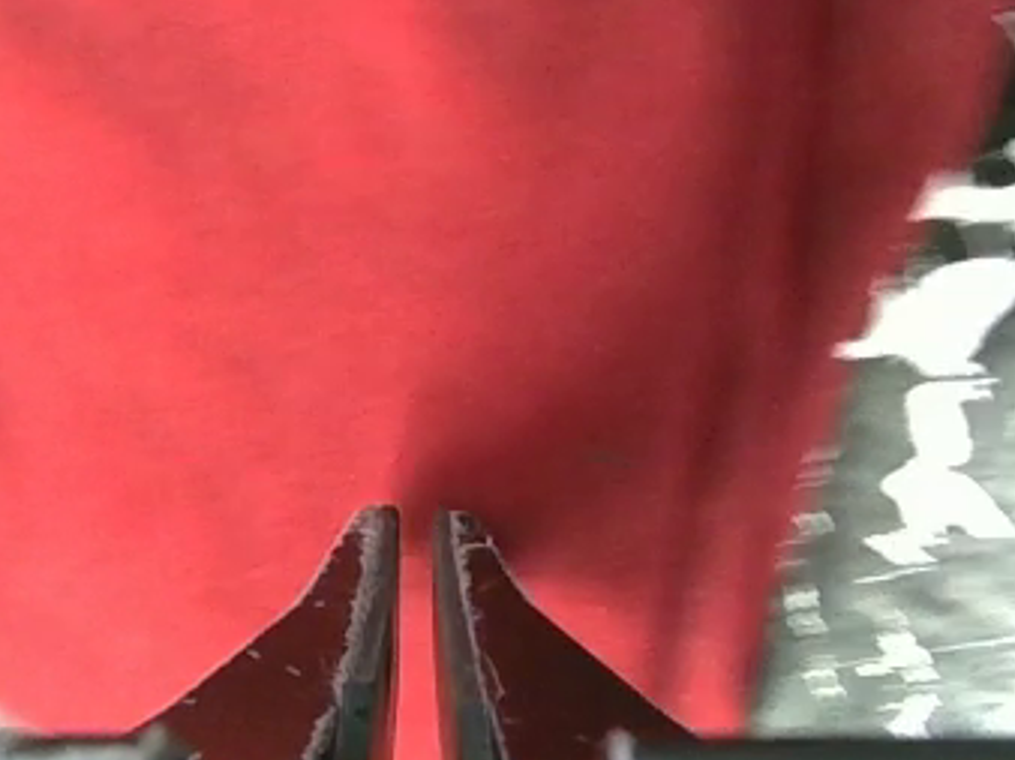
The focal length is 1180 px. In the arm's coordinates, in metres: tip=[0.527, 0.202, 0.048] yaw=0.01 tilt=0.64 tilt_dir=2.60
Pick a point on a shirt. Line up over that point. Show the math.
Shirt: pixel (205, 97)
Where the gripper would land: (487, 459)
Offset right in the picture ~ -0.046 m
Offset up in the picture ~ 0.043 m
Picture right, in the arm's axes = (cos(yaw), sin(yaw)) = (cos(0.01), sin(0.01)) = (1.000, 0.010)
Picture up, in the arm's axes = (-sin(yaw), cos(yaw)) = (-0.010, 1.000)
Move = offset right * picture right + offset up * picture up = -0.046 * (1.000, 0.010) + 0.043 * (-0.010, 1.000) = (-0.046, 0.043) m
Goal = tip + move = (0.527, 0.202) + (-0.046, 0.043) = (0.481, 0.245) m
Length of the move = sqrt((-0.046)**2 + 0.043**2) = 0.063 m
Lined up already (within 0.02 m)? 0.063 >= 0.02, so no
